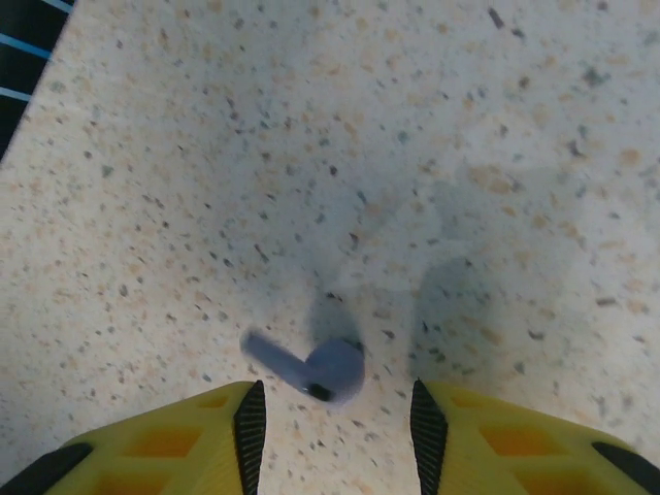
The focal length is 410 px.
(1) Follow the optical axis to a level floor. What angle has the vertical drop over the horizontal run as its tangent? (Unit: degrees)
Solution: 68 degrees.
